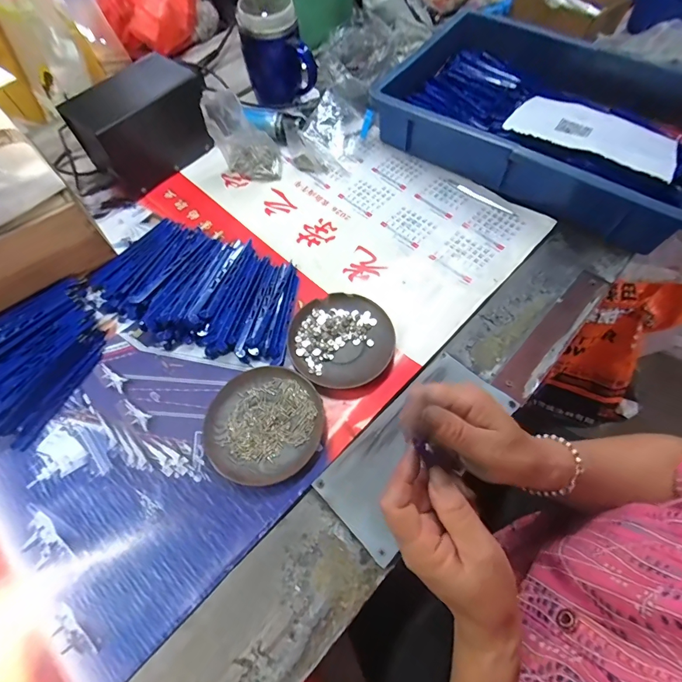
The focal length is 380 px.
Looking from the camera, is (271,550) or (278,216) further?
(278,216)

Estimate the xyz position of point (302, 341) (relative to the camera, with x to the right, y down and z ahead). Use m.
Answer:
(-0.043, 0.001, 0.422)

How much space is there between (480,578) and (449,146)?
495mm

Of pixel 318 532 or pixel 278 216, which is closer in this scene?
pixel 318 532

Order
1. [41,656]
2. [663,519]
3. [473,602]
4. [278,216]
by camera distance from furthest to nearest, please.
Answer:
[278,216], [41,656], [663,519], [473,602]

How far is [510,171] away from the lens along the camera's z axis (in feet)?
1.590

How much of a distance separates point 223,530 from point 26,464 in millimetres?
218

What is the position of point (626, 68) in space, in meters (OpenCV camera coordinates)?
(0.427, -0.408, 0.571)

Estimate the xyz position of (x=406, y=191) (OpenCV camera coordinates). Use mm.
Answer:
(93, -213, 544)

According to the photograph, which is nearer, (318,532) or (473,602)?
(473,602)

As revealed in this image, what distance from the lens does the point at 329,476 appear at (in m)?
0.361

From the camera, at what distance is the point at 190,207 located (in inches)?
21.14

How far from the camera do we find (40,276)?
1.459 ft

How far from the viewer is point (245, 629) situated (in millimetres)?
314

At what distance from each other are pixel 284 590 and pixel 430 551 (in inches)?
6.12

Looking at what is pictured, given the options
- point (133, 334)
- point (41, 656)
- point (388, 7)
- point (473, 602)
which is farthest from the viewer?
point (388, 7)

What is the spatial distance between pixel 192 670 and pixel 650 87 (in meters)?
0.895

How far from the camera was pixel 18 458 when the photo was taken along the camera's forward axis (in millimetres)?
387

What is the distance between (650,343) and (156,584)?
0.928 meters

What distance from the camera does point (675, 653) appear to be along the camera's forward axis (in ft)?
0.709

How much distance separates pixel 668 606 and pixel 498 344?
0.256m

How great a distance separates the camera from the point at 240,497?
0.361 m

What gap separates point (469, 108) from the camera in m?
0.573
